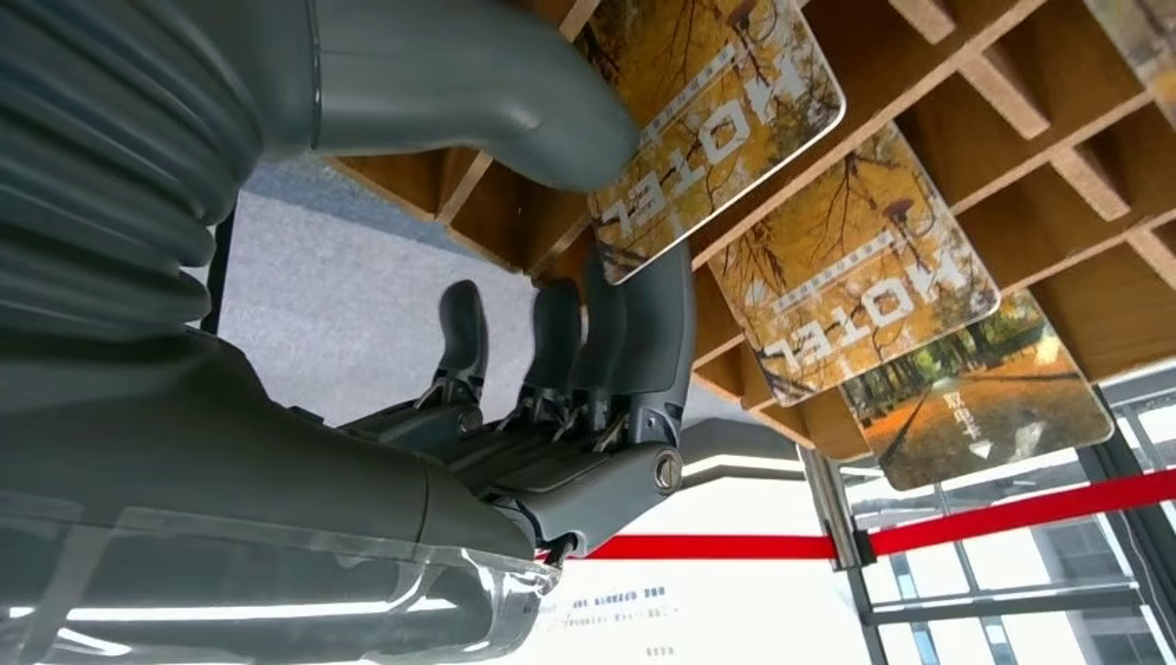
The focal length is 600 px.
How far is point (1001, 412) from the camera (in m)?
0.136
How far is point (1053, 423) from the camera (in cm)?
12.9
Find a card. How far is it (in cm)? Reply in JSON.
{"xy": [982, 402], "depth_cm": 13.9}
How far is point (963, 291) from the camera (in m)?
0.106
